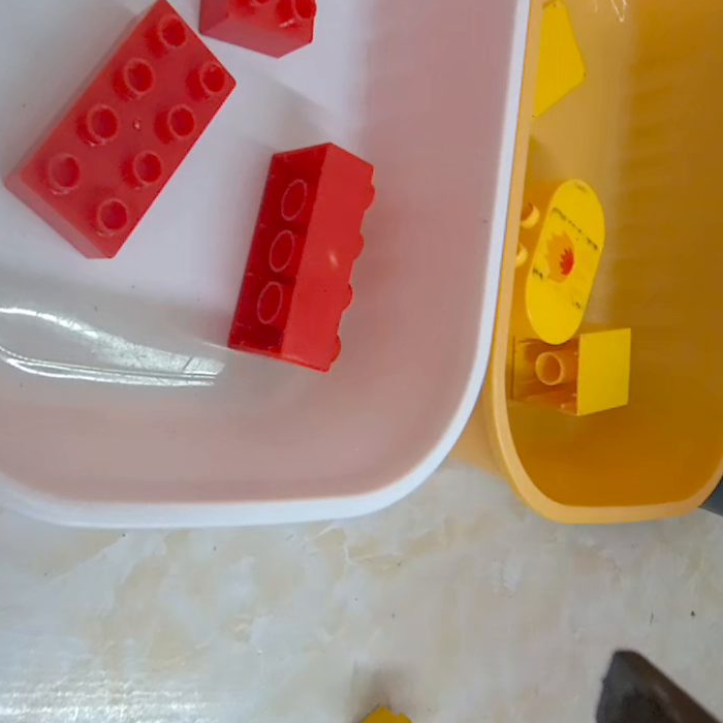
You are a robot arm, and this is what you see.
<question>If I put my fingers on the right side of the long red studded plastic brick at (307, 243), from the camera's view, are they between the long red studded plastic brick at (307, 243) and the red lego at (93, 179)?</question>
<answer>No</answer>
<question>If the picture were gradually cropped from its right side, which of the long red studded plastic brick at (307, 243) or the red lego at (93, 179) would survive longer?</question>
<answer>The red lego</answer>
